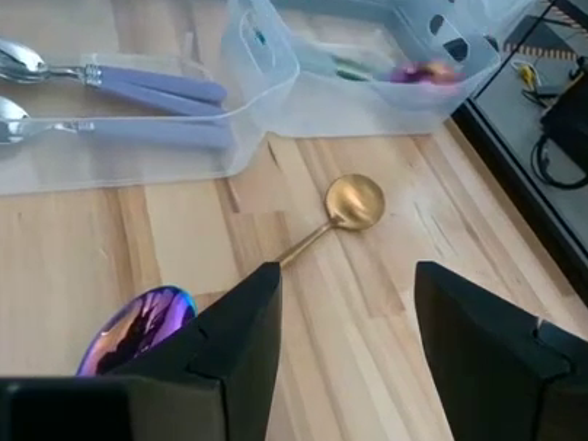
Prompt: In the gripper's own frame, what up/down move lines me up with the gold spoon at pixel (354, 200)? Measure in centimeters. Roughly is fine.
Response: 6 down

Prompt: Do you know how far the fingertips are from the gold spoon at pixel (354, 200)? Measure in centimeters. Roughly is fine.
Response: 21

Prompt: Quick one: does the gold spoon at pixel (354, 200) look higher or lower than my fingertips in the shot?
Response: higher

